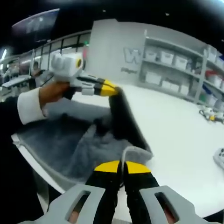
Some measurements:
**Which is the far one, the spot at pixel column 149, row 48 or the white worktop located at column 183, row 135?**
The spot at pixel column 149, row 48 is more distant.

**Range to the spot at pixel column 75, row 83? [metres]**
0.255 metres or so.

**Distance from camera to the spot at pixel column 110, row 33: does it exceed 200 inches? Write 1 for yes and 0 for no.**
0

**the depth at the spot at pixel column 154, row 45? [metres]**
I'd estimate 2.048 metres.

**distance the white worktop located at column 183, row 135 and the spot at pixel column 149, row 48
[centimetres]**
Around 268.6 centimetres.

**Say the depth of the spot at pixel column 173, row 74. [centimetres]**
Looks like 220.6 centimetres.

